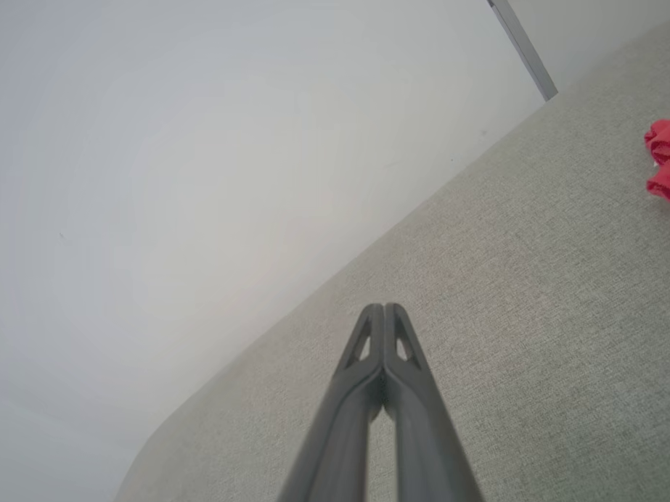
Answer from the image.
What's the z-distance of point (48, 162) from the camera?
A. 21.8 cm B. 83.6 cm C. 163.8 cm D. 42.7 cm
D. 42.7 cm

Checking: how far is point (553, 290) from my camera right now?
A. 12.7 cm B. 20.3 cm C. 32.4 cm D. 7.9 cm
B. 20.3 cm

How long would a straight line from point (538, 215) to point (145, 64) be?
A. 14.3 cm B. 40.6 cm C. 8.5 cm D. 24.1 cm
B. 40.6 cm

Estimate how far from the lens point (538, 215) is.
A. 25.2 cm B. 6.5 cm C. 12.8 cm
A. 25.2 cm

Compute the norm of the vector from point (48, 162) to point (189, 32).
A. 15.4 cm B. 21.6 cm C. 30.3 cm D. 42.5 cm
B. 21.6 cm

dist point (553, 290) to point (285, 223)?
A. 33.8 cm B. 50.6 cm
A. 33.8 cm

